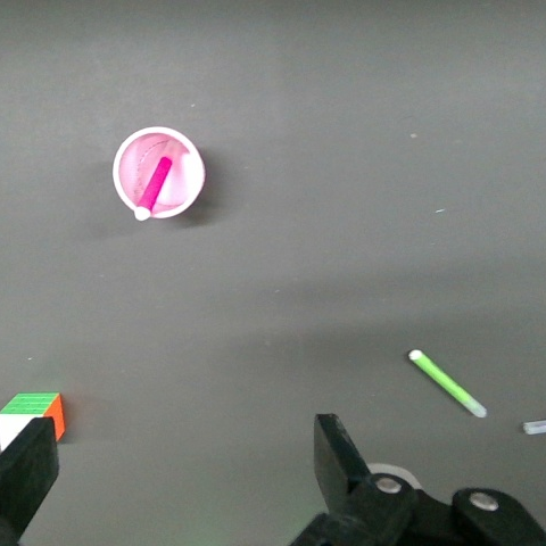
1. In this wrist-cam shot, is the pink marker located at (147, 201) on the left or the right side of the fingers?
Left.
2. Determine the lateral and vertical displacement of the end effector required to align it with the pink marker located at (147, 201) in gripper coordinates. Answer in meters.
Left: 0.059 meters, up: 0.114 meters.
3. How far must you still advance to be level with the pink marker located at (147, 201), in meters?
About 0.297 meters.
